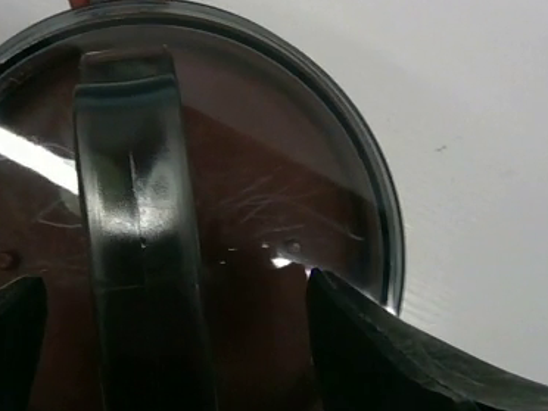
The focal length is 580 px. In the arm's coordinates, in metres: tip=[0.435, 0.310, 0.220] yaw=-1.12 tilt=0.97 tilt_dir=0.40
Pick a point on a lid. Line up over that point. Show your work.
Lid: at (145, 155)
Going straight down, the gripper lands at: (175, 286)
Gap right in the image ≈ -0.008 m
Gap up in the image ≈ 0.028 m
Image right, in the arm's axes = (cos(yaw), sin(yaw)) = (cos(-1.12), sin(-1.12)) = (0.436, -0.900)
Image up, in the arm's axes = (-sin(yaw), cos(yaw)) = (0.900, 0.436)
Move = gap right * image right + gap up * image up = -0.008 * (0.436, -0.900) + 0.028 * (0.900, 0.436) = (0.022, 0.019) m
Goal = tip + move = (0.435, 0.310) + (0.022, 0.019) = (0.457, 0.329) m
Length of the move = sqrt(0.022^2 + 0.019^2) = 0.029 m
Lined up before the move (within 0.02 m)? 0.029 >= 0.02, so no
